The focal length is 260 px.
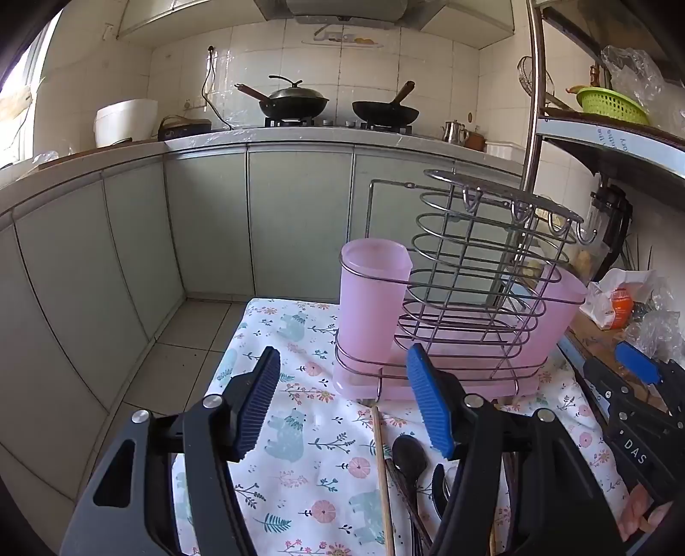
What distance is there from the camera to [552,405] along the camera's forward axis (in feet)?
0.822

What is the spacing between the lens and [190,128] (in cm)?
91.8

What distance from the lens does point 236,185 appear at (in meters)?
0.895

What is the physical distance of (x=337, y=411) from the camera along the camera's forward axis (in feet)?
0.860

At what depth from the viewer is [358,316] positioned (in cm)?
23.3

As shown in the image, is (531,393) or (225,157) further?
(225,157)

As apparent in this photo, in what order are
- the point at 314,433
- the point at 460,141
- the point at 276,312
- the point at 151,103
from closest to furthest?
the point at 314,433, the point at 276,312, the point at 151,103, the point at 460,141

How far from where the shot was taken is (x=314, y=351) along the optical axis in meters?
0.334

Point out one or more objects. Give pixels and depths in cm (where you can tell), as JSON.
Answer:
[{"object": "flowered cloth", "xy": [300, 471], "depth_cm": 19.7}, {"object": "wire rack", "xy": [471, 278]}]

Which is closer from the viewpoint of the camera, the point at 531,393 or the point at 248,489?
the point at 248,489

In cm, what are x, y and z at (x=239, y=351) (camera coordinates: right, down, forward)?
(-13.4, 8.9, 31.3)

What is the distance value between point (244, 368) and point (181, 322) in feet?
3.139

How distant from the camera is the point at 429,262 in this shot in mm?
1108

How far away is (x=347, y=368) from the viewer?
0.877ft

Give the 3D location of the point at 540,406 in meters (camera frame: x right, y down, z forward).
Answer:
(0.269, 0.169, 0.252)

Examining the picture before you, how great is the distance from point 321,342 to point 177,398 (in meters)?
0.706

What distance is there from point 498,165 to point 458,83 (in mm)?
745

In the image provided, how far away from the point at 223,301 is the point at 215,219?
1.362ft
